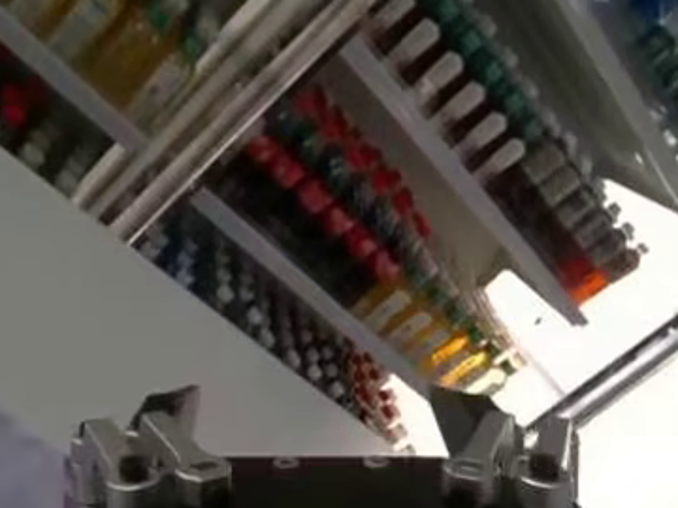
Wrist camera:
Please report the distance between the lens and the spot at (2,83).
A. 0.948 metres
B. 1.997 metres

A. 0.948 metres

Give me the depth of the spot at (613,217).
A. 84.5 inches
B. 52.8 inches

B. 52.8 inches

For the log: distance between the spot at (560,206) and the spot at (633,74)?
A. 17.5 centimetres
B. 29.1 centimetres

B. 29.1 centimetres

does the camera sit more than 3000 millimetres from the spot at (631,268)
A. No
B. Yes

A. No

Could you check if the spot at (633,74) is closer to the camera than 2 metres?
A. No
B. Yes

B. Yes

